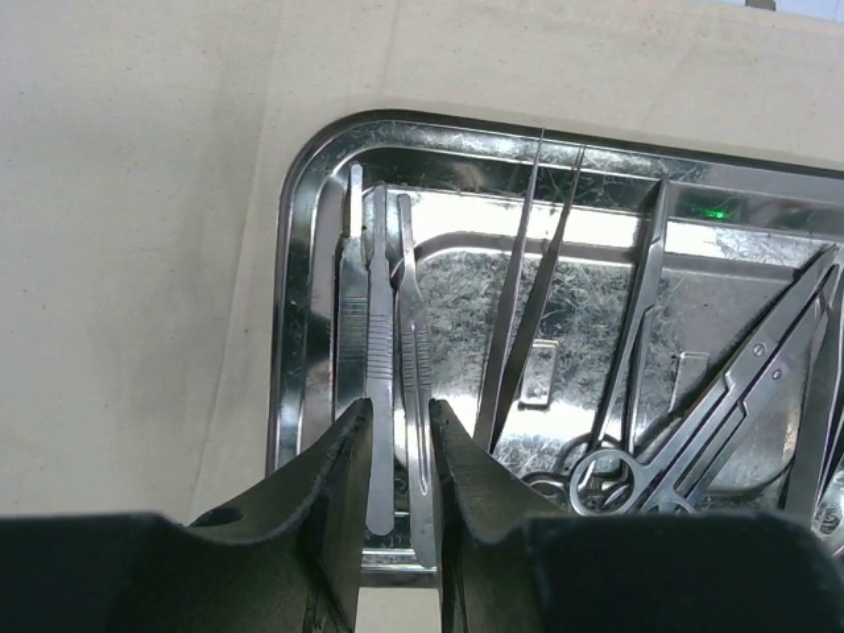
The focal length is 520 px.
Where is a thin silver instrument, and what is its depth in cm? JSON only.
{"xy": [409, 303], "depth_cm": 17.5}
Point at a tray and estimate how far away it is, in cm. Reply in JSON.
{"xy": [748, 220], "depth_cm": 18.3}
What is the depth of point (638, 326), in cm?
18.6
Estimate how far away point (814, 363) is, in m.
0.196
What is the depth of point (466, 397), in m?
0.185
